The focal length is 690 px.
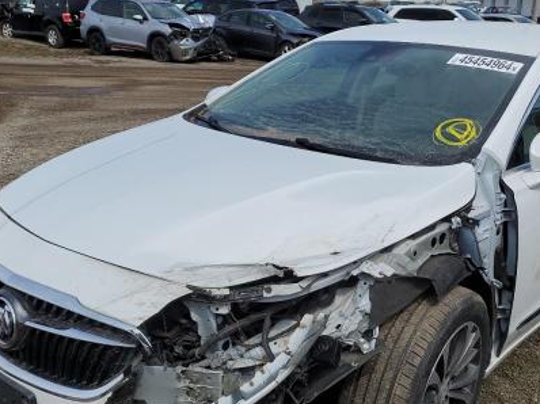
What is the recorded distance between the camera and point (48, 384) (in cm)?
216

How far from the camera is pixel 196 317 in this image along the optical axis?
6.89ft

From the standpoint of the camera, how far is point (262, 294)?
211cm

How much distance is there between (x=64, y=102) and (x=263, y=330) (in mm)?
10548

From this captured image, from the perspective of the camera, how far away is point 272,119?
3334mm

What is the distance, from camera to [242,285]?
2115mm

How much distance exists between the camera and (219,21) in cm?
1999

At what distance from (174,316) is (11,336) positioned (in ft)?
1.79

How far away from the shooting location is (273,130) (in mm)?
3209

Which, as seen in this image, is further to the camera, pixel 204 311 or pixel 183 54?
pixel 183 54

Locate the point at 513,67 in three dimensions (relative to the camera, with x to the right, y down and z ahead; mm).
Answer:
(1103, -612, 3109)

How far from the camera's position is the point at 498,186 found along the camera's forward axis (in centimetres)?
272

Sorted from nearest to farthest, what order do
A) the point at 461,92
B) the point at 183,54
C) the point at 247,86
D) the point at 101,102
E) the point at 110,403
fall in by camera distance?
the point at 110,403 < the point at 461,92 < the point at 247,86 < the point at 101,102 < the point at 183,54

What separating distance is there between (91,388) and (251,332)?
0.50 m

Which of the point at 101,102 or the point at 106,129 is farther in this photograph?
the point at 101,102

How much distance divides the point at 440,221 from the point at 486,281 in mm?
337

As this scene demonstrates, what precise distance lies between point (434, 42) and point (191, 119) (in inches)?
50.8

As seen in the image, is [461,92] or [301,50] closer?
[461,92]

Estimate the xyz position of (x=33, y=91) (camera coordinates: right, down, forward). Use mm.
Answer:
(-4272, -1992, 13036)

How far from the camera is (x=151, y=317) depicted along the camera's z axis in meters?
2.05

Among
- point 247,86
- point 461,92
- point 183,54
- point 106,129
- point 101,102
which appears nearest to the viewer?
point 461,92

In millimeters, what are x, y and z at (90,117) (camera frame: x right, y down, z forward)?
(-2607, -1227, 10404)

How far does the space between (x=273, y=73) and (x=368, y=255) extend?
6.13 ft
